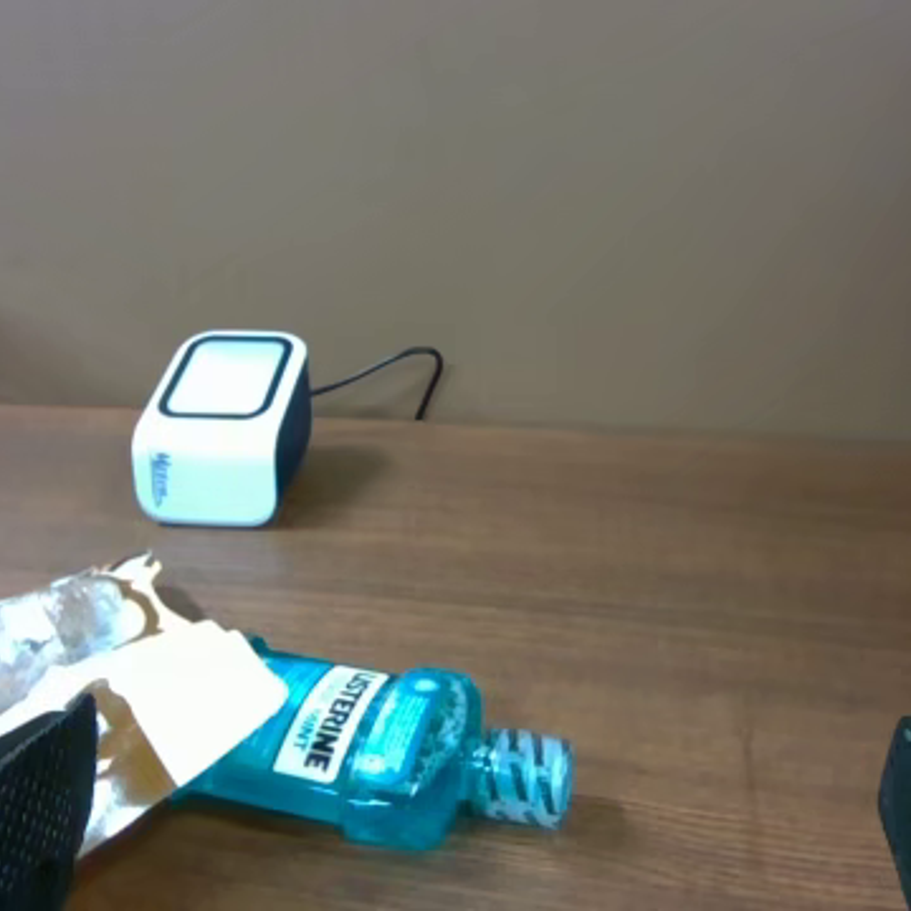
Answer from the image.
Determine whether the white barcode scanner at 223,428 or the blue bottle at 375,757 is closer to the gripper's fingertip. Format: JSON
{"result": "blue bottle"}
